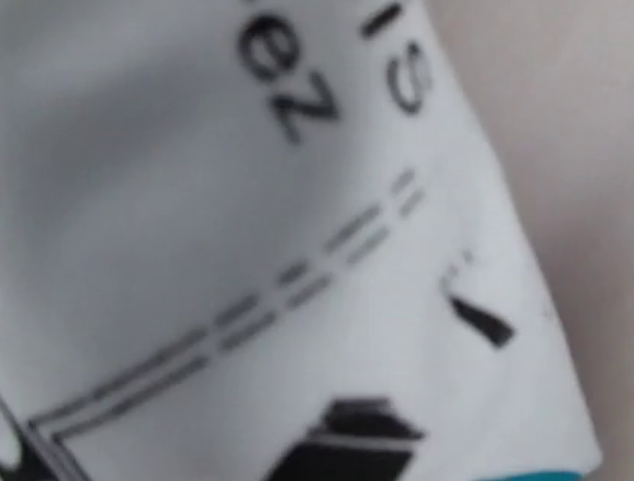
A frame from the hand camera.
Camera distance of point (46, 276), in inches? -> 1.9 in
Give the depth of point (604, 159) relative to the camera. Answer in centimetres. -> 7.0 cm
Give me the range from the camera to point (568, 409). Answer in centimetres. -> 6.2 cm
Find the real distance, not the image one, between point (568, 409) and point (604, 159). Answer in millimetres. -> 30 mm
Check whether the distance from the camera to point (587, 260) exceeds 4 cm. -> yes
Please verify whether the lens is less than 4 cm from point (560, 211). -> no
